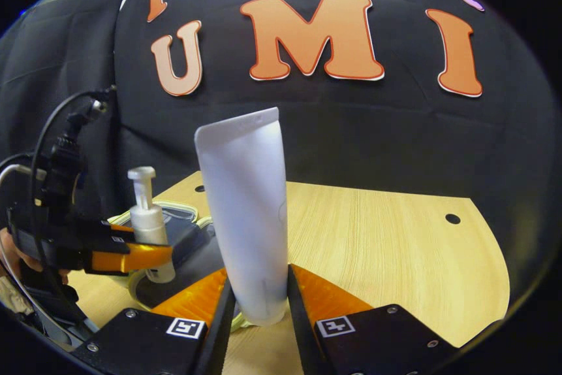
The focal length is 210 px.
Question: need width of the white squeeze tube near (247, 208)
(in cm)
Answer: Something like 3.4 cm.

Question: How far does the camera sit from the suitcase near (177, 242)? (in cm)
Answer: It's roughly 39.6 cm from the lens.

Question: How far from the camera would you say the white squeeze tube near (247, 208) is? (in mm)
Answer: Maybe 84 mm.

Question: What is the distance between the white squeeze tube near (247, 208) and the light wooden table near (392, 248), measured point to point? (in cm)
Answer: Just about 45.0 cm.

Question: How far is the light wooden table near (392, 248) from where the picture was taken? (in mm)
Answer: I'd estimate 371 mm.

